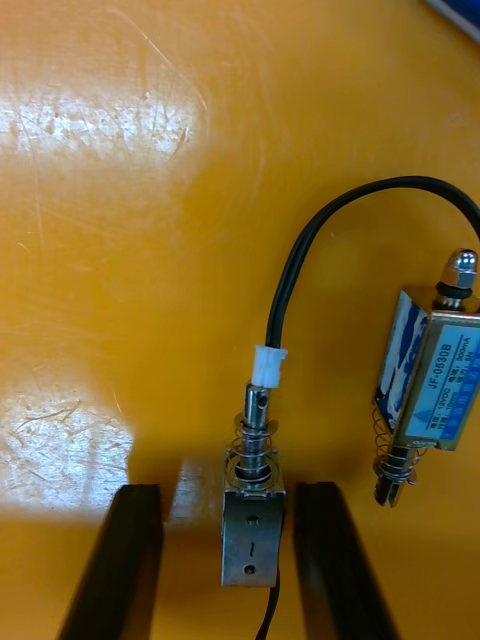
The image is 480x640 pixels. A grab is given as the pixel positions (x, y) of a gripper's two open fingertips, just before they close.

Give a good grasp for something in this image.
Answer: [[174, 474], [327, 490]]

